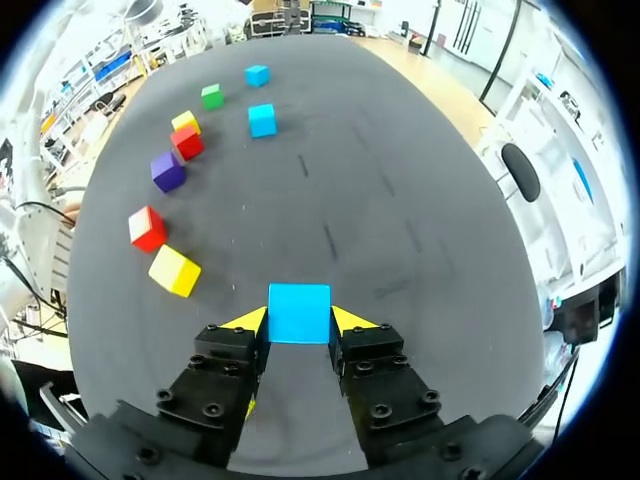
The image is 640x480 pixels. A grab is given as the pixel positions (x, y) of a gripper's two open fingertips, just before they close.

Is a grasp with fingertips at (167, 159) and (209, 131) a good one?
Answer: Yes

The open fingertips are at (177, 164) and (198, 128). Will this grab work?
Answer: No

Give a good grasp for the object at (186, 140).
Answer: [[163, 151], [218, 141]]

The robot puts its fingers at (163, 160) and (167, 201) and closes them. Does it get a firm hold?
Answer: Yes

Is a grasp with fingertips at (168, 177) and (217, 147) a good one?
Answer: No

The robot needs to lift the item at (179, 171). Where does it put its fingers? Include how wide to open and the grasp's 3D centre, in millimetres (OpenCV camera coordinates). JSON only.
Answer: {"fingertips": [[153, 186], [190, 164]], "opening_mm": 54, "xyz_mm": [-159, -68, 206]}

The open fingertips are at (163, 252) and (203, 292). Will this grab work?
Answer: Yes

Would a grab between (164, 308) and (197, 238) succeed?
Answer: Yes

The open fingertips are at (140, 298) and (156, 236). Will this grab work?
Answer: No

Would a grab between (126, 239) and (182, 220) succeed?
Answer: Yes

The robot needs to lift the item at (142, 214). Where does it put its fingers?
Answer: [[132, 252], [173, 211]]

